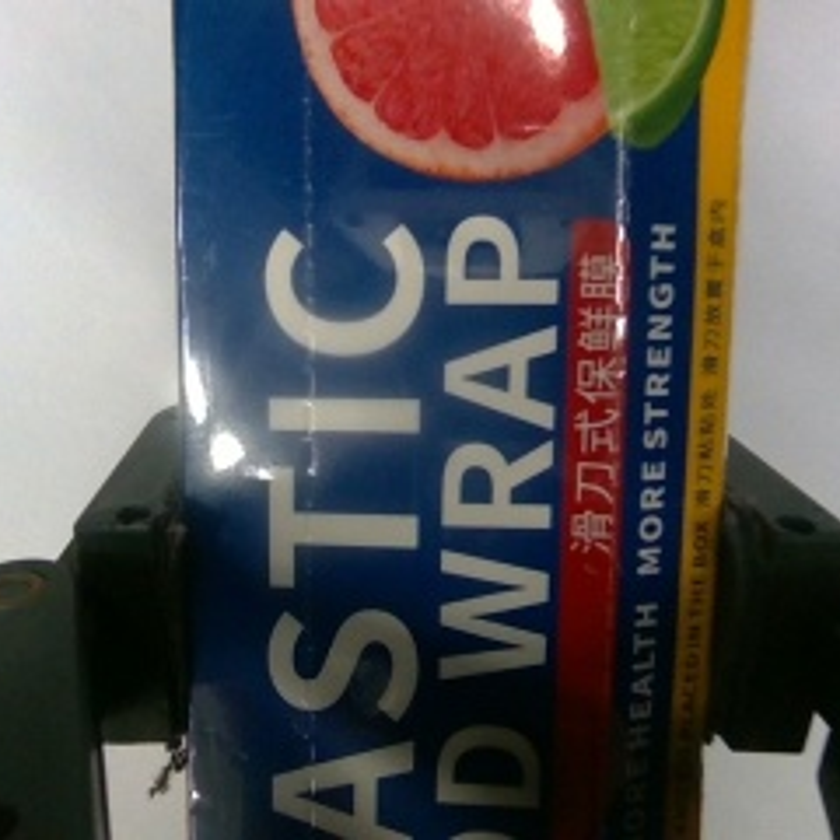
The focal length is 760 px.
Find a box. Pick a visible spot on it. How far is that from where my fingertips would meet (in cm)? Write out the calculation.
Where the fingertips would meet: pixel (408, 478), depth: about 11.2 cm
Box: pixel (460, 201), depth: about 6.0 cm
Forward = object depth - fingertip depth = 6.0 - 11.2 = -5.2 cm
Right of the fingertips: about 0.0 cm
Down from the fingertips: about -2.6 cm
Total distance = sqrt(forward^2 + right^2 + down^2) = sqrt((-5.2)^2 + 0.0^2 + (-2.6)^2) = 5.8 cm
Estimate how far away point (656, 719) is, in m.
0.07
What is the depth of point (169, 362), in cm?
16.7
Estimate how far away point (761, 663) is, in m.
0.07
